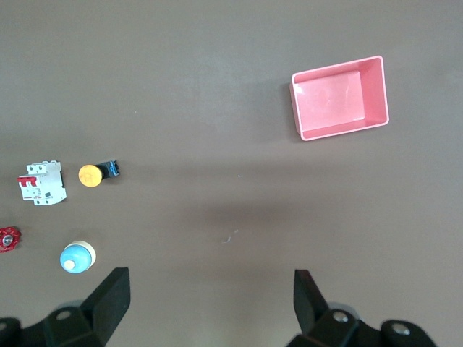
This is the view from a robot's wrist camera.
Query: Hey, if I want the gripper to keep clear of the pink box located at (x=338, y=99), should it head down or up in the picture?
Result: Down.
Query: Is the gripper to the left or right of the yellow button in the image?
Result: Right.
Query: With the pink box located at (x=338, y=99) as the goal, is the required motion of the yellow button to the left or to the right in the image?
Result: Right.
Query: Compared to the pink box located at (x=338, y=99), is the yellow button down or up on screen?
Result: Down.
